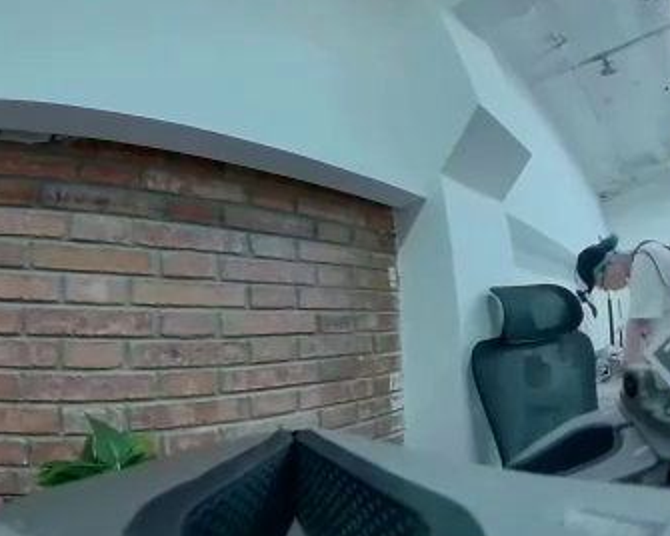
How much distance separates the camera from the spot at <537, 89>? (Unit: millimetres)

approximately 2534 millimetres

hey which is further back, the spot at <513, 237> or the spot at <499, 419>

the spot at <513, 237>

What's the camera depth reading for the spot at <465, 299>? (Unit: millimetres)

approximately 767 millimetres

What's the distance from my viewpoint to the spot at <143, 273>? (Unit: millimetres)

approximately 483 millimetres

What's the 3D distance the spot at <143, 273> to the spot at <537, 89>? (Unit: millimetres)

approximately 3631 millimetres

At what distance from the camera does the spot at <311, 69> appear? (Unit: millimetres)

approximately 651 millimetres

From this vantage point, how far off is the spot at <141, 133>? (Unit: millimetres)

approximately 434 millimetres

The spot at <141, 133> and the spot at <465, 299>: distance? (Unit: millimetres)

approximately 819 millimetres

